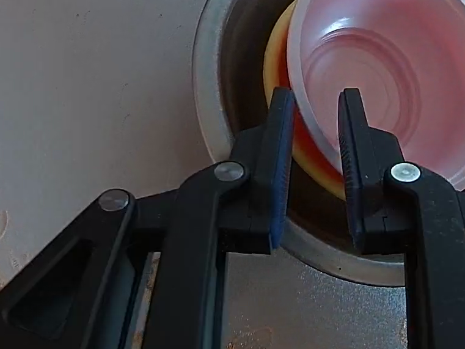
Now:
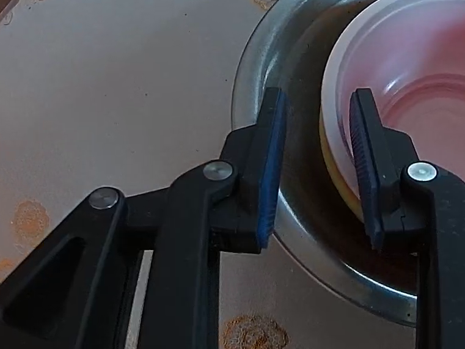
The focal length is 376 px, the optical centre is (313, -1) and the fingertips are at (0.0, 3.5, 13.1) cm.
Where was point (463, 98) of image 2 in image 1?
[375, 55]
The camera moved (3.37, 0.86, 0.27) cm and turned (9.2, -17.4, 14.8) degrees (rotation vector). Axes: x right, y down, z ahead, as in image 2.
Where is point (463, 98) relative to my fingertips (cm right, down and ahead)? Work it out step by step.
Match in image 1: (375, 55)
Lens distortion: too large to triangulate
Depth by eye ≈ 17.1 cm
Right of the camera ≈ 7.4 cm
Down from the camera ≈ 4.9 cm
Offset = (right, down, depth) − fingertips = (7.4, 4.9, 17.1) − (0.0, 3.5, 13.1) = (7.4, 1.4, 4.0) cm
Between the fingers? no
